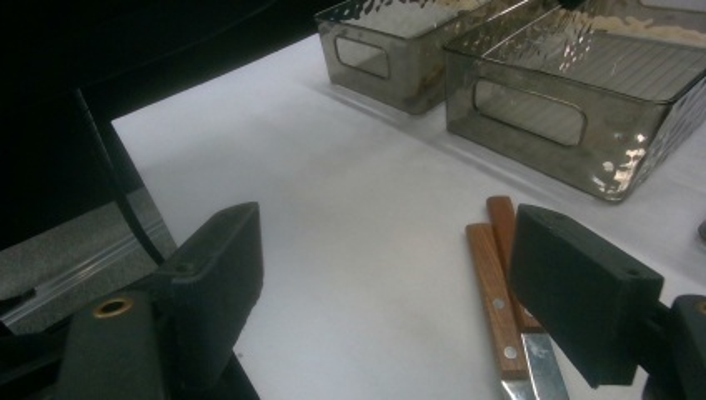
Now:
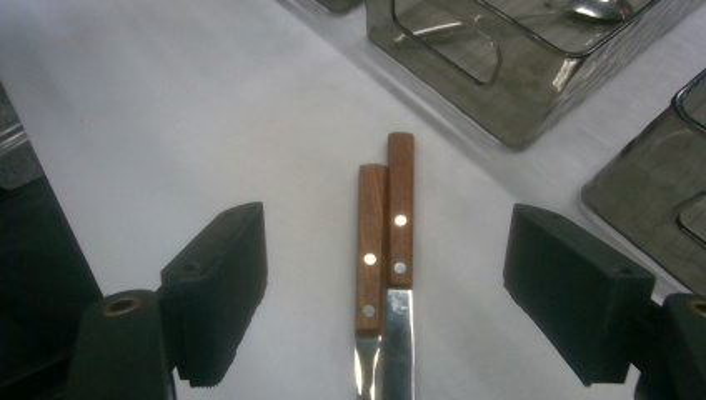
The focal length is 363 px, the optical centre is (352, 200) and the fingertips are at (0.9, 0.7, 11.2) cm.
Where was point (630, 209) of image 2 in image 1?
out of view
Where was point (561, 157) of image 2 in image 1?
[663, 207]
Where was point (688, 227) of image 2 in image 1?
out of view
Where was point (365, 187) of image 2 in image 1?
[476, 242]
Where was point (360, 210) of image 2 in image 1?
[476, 263]
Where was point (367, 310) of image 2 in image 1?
[508, 352]
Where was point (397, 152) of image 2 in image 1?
[498, 211]
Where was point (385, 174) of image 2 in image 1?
[492, 229]
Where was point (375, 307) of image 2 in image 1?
[516, 348]
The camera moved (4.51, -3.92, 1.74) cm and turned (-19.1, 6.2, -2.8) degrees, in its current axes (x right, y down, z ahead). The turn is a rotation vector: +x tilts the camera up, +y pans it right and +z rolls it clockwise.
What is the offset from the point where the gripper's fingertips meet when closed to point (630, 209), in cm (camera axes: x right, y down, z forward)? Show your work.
Same point in image 1: out of view, so can't triangulate
Depth by eye ≈ 18.2 cm
Right of the camera ≈ 14.1 cm
Down from the camera ≈ 0.5 cm
From the fingertips = (right, down, depth) - fingertips = (14.1, 0.5, 18.2) - (0.9, 0.7, 11.2) = (13.2, -0.2, 7.0) cm
If I closed now, would that point be between the fingertips? no
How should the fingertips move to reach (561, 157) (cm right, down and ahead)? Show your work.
Same point in image 1: (663, 207)
Lens distortion: small
Corrected for the turn = (663, 207) rotated by (19.1, -6.2, 2.8) degrees = (614, 101)
Shift in y = 101 - 157 = -56 px
Pixels from centre = 101 - 200 = -99 px
Depth = (focal length × move down - pixels from centre × move ahead) / shift = (363 × (-3.92) - (-99) × 1.74) / (-56) = (-1422.96 - (-172.26)) / (-56) = -1250.7 / (-56) = 22.3 cm
Right of the camera ≈ 13.0 cm
Down from the camera ≈ -2.6 cm
From the fingertips = (right, down, depth) - fingertips = (13.0, -2.6, 22.3) - (0.9, 0.7, 11.2) = (12.1, -3.3, 11.1) cm
If I closed now, would that point be between the fingertips? no
